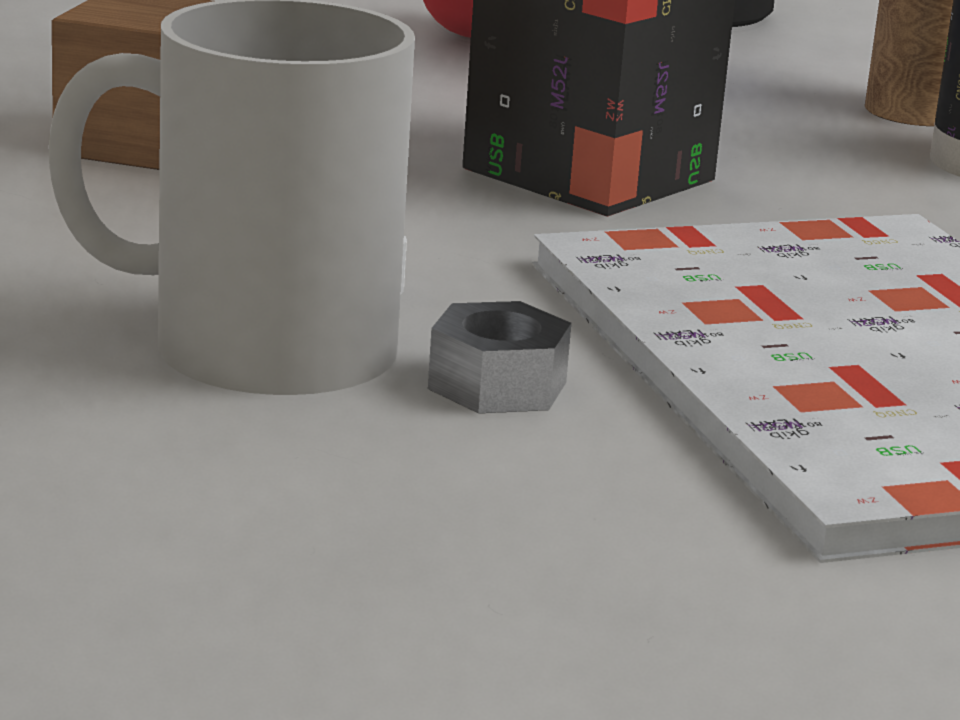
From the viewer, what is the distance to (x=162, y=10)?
85.9 cm

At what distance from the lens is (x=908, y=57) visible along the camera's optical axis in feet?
3.171

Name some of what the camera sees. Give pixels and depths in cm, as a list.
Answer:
- mug [264,190]: 63.9 cm

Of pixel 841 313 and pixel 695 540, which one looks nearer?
pixel 695 540

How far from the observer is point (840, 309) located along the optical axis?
28.72 inches

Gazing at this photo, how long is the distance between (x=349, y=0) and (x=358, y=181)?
49.0cm

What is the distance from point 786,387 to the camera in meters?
0.666

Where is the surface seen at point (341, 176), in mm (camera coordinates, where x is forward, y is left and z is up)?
(643, 40, 53)

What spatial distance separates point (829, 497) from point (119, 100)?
0.365m

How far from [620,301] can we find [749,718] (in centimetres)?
23.4

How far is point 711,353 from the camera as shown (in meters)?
0.687

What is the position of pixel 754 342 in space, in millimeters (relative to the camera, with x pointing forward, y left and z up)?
(698, -87, 6)

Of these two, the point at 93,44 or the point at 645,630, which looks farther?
the point at 93,44

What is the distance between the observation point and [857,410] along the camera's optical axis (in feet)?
2.144

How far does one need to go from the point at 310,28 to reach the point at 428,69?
31.8cm

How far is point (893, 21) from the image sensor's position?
0.967 meters

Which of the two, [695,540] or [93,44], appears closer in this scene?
[695,540]

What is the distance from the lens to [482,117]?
0.863 m
